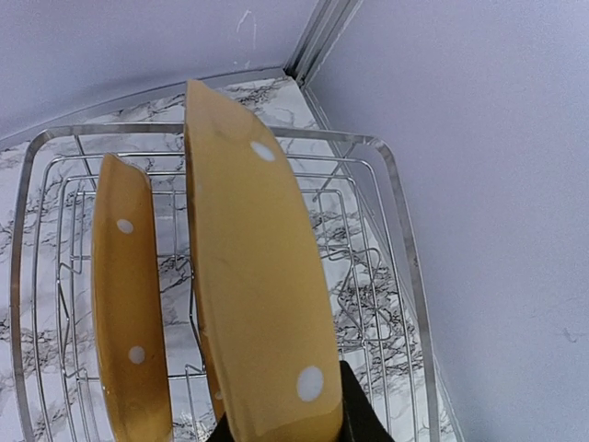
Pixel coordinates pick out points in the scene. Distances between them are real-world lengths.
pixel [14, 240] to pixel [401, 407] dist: 41.6 cm
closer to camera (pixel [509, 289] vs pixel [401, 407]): Pixel [509, 289]
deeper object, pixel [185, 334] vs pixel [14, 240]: Pixel [185, 334]
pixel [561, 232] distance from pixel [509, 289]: 8.9 cm
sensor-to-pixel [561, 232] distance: 20.2 cm
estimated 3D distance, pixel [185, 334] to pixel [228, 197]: 26.2 cm
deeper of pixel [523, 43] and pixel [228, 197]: Pixel [523, 43]
